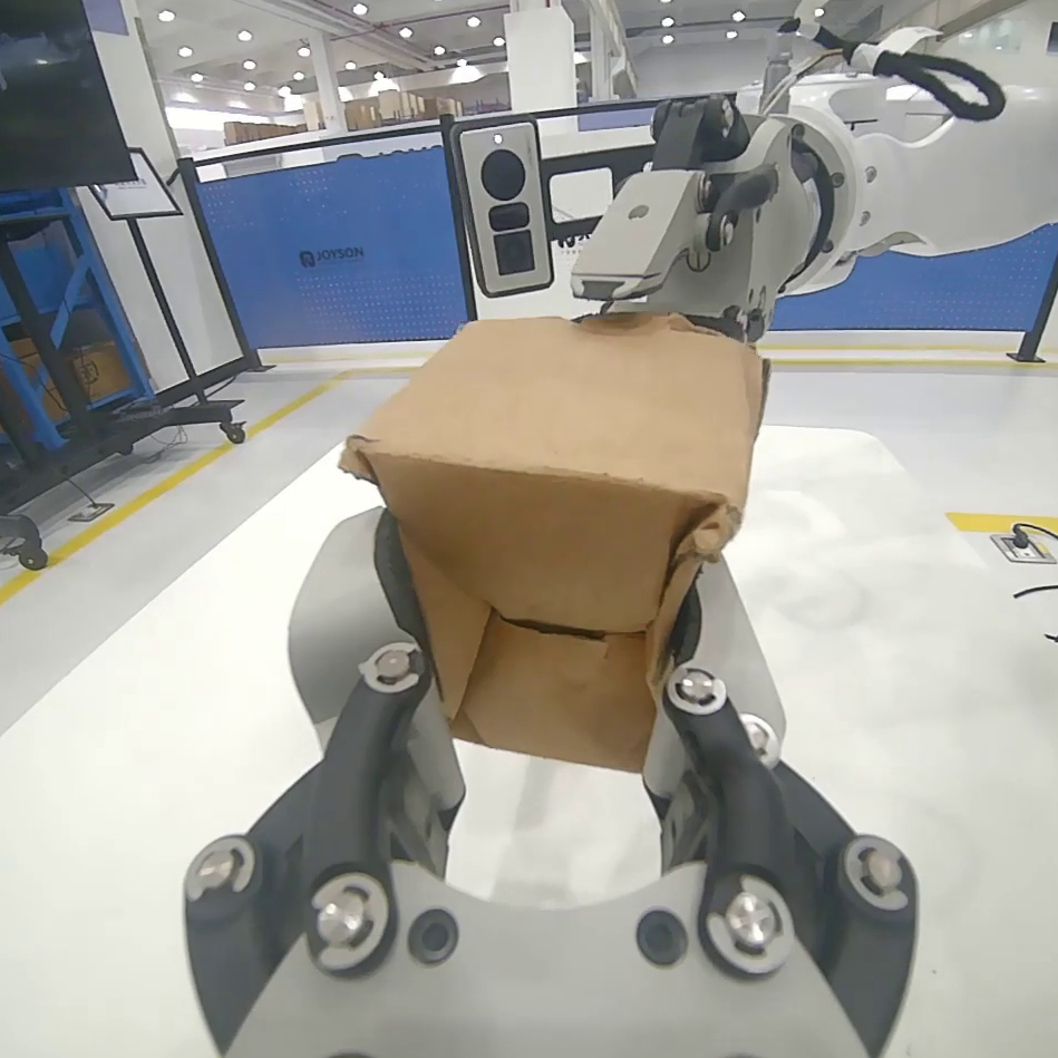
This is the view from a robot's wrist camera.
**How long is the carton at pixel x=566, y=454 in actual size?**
0.112 m.

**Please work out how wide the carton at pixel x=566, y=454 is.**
0.069 m.

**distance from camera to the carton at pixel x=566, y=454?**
0.101 m.

